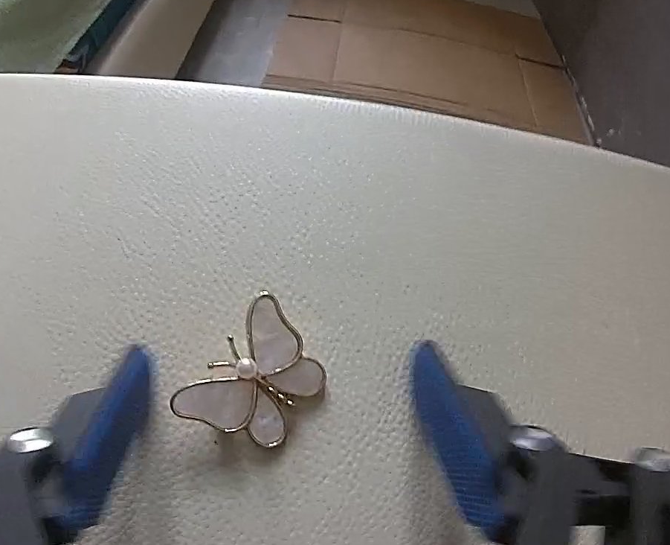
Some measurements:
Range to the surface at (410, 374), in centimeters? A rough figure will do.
I'd say 13 cm.

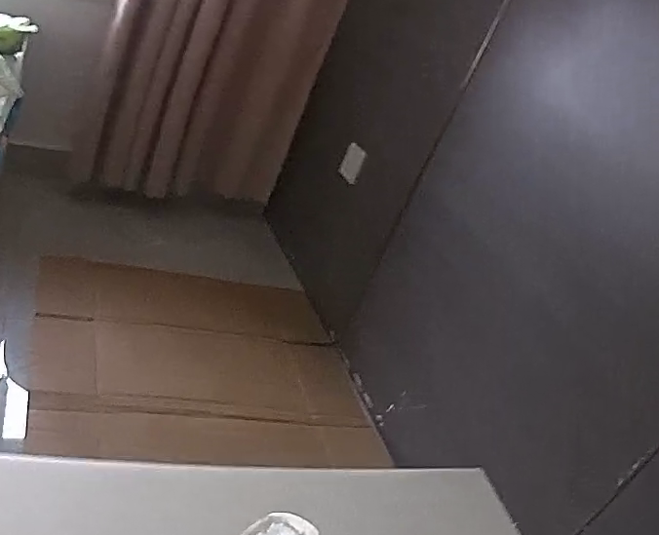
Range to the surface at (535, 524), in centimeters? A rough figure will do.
I'd say 80 cm.

